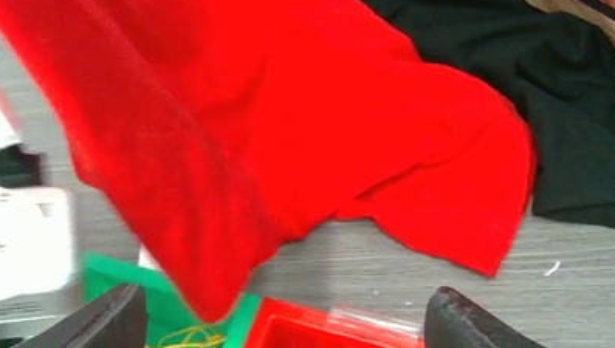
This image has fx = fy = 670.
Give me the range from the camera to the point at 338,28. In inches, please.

about 20.1 inches

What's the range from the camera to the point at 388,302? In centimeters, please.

about 41.2 centimeters

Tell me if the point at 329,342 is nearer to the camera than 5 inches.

no

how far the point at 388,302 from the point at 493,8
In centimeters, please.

about 23.7 centimeters

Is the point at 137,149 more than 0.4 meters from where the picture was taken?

no

